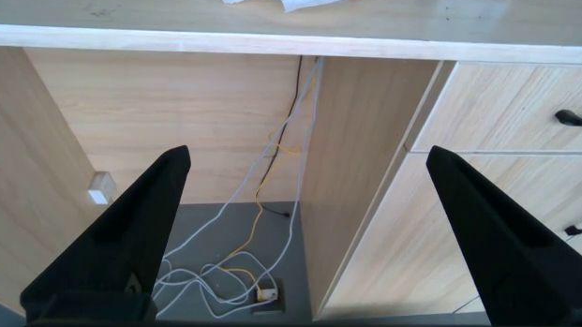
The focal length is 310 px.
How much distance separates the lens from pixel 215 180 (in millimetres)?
1220

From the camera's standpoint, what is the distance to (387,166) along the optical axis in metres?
0.459

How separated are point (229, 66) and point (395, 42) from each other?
661 mm

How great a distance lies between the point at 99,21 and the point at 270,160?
0.894 meters

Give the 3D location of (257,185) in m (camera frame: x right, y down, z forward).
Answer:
(-0.131, 0.095, 1.263)

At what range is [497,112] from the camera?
0.374m

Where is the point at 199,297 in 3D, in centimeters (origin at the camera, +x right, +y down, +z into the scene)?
(-31.9, 47.3, 108.6)

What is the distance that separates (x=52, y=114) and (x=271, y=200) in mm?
809

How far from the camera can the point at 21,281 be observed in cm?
79.4

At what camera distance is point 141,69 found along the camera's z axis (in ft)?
2.850

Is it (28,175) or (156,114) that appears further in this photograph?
(156,114)

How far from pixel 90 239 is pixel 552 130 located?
0.514 m

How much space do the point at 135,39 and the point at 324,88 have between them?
64.7cm

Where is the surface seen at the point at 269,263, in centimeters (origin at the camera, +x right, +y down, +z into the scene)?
(-7.6, 38.2, 117.1)

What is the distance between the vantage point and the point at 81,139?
1.025 meters

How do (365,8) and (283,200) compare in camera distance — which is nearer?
(365,8)

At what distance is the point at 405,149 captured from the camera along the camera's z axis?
418 millimetres

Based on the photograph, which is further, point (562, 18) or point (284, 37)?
point (562, 18)

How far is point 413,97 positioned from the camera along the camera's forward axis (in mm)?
391

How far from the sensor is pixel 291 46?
0.285 metres

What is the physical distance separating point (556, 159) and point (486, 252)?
0.489 meters

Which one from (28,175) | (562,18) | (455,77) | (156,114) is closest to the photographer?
(455,77)

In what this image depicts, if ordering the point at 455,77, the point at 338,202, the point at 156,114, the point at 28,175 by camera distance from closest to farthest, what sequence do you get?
the point at 455,77
the point at 338,202
the point at 28,175
the point at 156,114
